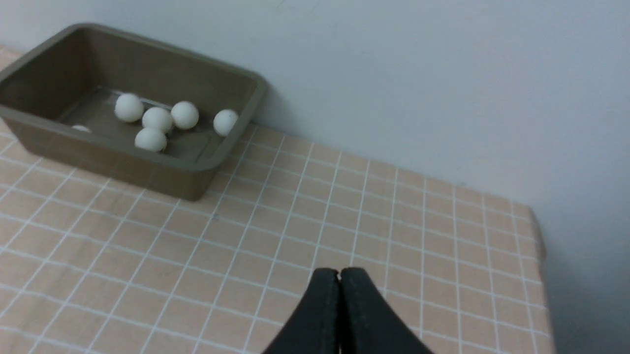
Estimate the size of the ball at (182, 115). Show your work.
True size ≈ 3.7 cm
Edge pixels: (173, 119), (197, 110)
Size in the image = √((197 - 173)² + (119 - 110)²) = 26 px
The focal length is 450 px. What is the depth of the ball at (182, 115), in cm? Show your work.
Distance from the camera = focal length · true size / size in the image = 450 · 3.7 / 26 = 64.0 cm
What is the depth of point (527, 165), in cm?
67.3
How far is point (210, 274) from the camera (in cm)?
51.9
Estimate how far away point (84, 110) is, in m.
0.67
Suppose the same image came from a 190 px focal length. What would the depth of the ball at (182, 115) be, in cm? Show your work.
Distance from the camera = focal length · true size / size in the image = 190 · 3.7 / 26 = 27.0 cm
